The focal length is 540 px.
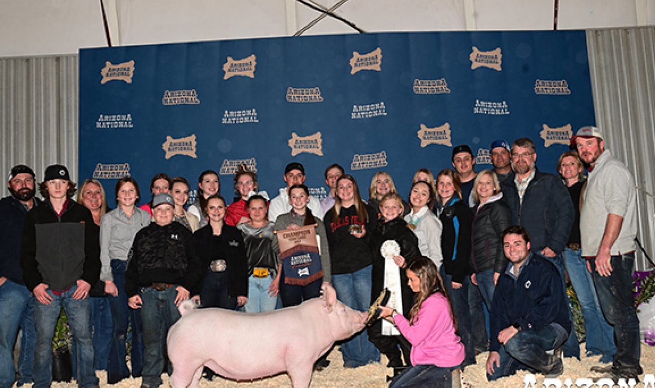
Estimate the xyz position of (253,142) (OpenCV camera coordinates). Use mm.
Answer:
(-939, -656, 6828)

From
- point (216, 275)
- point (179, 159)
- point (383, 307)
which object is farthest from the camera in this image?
point (179, 159)

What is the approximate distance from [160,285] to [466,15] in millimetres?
5655

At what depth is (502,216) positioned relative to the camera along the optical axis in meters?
4.60

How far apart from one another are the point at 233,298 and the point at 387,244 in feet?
4.53

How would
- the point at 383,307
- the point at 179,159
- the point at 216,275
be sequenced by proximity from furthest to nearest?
the point at 179,159 > the point at 216,275 > the point at 383,307

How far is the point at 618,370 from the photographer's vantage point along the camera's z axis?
413 centimetres

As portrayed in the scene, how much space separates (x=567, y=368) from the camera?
4.52 m

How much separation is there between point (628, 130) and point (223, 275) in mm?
5595

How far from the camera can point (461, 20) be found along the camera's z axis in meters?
7.61

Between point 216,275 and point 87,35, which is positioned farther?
point 87,35

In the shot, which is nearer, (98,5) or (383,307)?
(383,307)

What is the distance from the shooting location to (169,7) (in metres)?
7.62

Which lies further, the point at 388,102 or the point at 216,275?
the point at 388,102

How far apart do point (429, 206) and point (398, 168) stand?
1.74 m

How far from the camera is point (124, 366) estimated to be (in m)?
4.67

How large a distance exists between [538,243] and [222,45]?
15.0 feet

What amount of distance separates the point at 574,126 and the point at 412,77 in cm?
213

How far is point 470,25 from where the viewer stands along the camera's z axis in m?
7.57

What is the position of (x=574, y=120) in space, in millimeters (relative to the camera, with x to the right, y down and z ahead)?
(3124, -925, 6846)

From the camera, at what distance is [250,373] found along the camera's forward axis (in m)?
3.69

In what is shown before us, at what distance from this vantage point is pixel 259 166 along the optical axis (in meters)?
6.79

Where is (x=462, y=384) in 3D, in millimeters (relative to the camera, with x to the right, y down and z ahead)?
(929, 1308, 3732)
